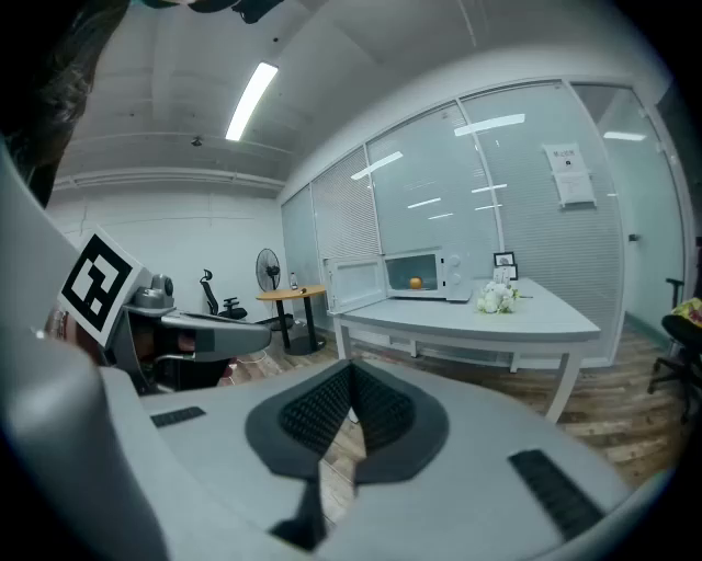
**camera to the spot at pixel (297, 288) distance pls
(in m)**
Approximately 1.78 m.

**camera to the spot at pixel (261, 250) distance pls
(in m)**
Approximately 2.93 m.

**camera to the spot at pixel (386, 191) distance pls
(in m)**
Approximately 1.54 m.

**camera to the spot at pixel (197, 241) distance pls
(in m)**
Approximately 2.20 m.

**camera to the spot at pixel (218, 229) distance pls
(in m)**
Approximately 2.43 m.

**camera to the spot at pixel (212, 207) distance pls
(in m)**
Approximately 2.34 m.

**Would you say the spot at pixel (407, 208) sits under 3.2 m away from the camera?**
Yep

